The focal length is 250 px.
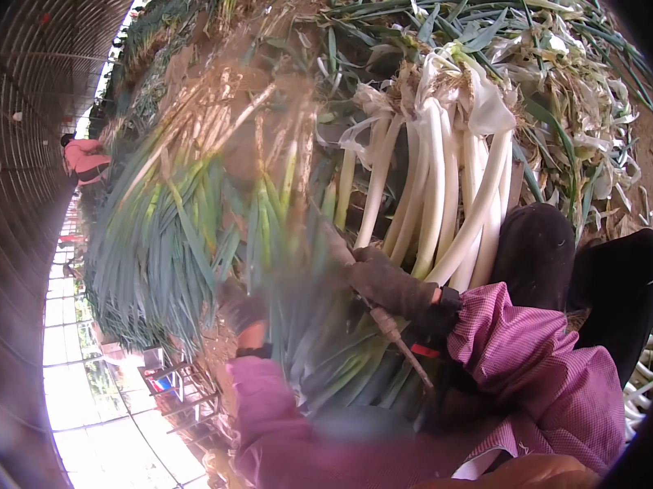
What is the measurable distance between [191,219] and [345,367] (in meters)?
0.568

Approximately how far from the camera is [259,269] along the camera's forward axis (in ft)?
1.815

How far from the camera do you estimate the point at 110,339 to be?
5.487ft

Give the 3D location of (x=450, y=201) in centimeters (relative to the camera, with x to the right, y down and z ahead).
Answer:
(17.0, -5.7, 30.9)

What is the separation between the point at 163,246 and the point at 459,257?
74.7 cm

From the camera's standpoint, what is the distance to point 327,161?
0.510m

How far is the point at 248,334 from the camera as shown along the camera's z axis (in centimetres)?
43.1

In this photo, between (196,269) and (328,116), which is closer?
(328,116)

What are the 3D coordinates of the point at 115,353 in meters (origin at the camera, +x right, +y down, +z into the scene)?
(-2.182, 1.191, 1.740)

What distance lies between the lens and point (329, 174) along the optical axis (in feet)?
1.646

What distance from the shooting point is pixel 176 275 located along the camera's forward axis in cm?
64.3

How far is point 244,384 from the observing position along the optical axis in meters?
0.371

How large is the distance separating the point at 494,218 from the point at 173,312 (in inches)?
34.51

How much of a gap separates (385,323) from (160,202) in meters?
0.667

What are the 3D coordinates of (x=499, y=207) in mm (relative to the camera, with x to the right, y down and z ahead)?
(248, -50, 293)

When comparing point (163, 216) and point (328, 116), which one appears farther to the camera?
point (163, 216)

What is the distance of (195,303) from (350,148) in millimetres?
645

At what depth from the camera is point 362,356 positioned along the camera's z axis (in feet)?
1.172

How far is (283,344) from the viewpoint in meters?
0.533

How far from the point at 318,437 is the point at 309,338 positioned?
0.205 m
